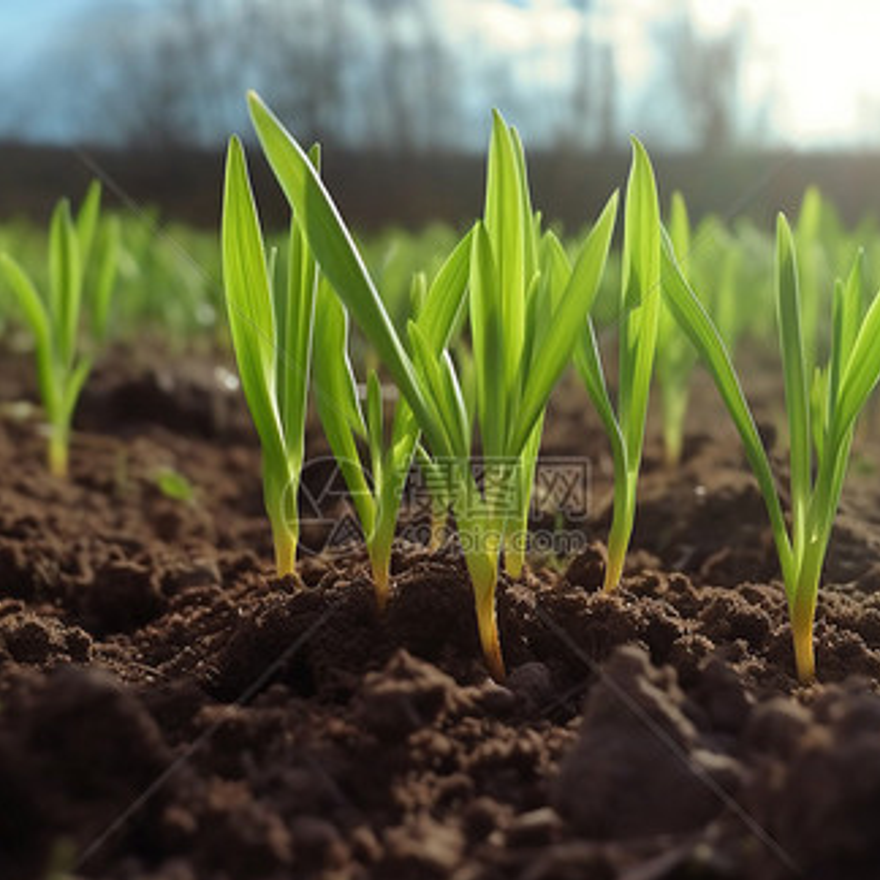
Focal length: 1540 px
Measure longest side of the plant stem at (x=620, y=528). I need it in millimetres.
=> 25 millimetres end to end.
What's the span of the young sprout at (x=501, y=343) along its longest direction in millimetres?
=> Estimated 117 millimetres.
What's the actual width across the plant stem at (x=620, y=528) in millimetres?
=> 4 millimetres or so.
